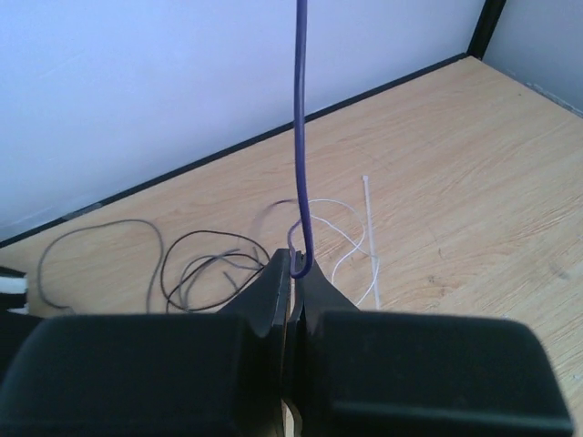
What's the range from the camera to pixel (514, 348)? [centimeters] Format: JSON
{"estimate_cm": 3.2}
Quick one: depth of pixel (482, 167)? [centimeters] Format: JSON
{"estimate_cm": 56.3}
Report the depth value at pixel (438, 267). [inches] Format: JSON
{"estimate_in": 18.1}
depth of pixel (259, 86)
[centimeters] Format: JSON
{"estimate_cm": 58.3}
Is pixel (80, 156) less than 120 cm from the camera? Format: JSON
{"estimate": true}
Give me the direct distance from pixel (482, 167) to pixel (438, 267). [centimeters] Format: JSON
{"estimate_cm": 20.9}
